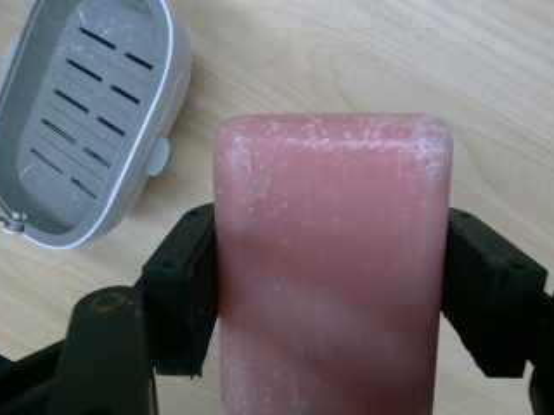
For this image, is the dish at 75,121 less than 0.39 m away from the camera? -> yes
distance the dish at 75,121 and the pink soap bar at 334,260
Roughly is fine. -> ~0.16 m
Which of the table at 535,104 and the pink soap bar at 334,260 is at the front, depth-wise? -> the pink soap bar
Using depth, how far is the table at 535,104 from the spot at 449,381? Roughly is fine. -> ~0.16 m
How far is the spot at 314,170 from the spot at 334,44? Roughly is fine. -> ~0.15 m
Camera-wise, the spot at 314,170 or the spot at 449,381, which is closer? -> the spot at 314,170
